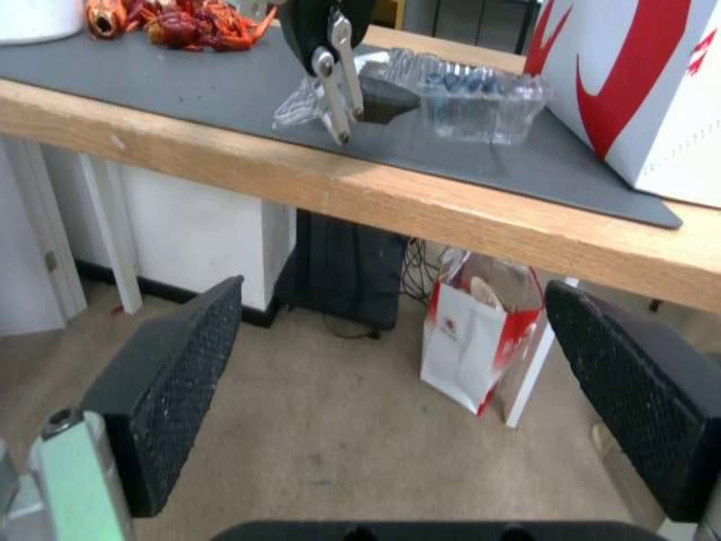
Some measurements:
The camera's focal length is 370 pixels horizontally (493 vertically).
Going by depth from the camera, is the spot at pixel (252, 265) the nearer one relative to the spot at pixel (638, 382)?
no
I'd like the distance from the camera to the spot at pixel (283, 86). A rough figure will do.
37 cm, roughly.
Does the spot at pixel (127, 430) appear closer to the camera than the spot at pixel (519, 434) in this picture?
yes
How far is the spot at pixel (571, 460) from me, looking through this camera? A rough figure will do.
It's roughly 114 cm from the lens.
